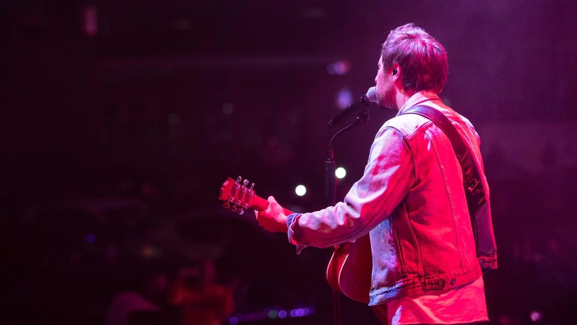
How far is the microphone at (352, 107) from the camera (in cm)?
415.8
